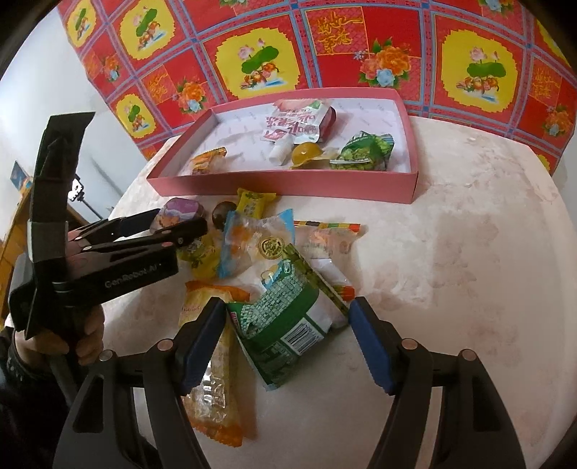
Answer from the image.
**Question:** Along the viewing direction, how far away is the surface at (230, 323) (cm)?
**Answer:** 11.6 cm.

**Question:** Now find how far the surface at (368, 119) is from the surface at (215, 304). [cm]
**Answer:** 25.2 cm.

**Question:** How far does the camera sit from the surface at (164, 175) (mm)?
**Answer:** 244 mm.

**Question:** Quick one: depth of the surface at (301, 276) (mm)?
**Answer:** 107 mm.

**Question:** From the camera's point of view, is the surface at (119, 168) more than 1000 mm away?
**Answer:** No.

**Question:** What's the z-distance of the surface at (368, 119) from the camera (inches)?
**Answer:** 8.8 in.

